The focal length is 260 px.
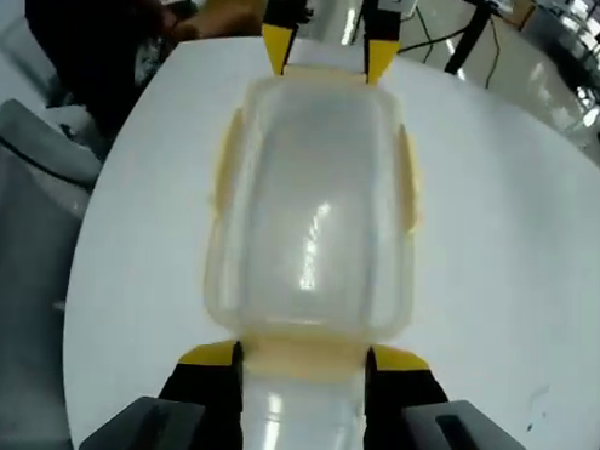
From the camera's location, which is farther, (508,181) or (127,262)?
(508,181)

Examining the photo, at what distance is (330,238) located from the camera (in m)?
0.19

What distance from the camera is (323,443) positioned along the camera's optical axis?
0.537ft

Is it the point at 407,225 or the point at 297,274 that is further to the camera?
the point at 407,225

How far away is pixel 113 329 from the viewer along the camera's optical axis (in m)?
0.19

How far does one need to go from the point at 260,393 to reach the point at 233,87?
32.1 cm

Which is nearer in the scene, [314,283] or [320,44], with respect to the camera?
[314,283]

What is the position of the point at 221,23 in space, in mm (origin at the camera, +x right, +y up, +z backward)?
(-186, 480, -450)

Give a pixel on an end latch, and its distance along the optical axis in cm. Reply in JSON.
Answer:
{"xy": [302, 362], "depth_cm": 11.0}

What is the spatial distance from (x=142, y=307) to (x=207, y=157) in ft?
0.52

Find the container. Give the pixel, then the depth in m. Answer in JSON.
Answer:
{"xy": [308, 222], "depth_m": 0.189}

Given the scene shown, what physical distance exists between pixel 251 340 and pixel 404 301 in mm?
147

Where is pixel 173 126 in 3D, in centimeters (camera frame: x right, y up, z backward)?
(-14.3, 11.3, -25.3)

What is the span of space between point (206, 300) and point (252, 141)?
14.0cm

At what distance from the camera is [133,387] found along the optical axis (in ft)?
0.56

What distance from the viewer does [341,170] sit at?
0.652 feet

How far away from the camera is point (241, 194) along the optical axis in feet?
0.65

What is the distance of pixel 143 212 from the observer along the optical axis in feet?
0.73

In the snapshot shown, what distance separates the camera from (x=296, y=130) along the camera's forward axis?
0.21 meters
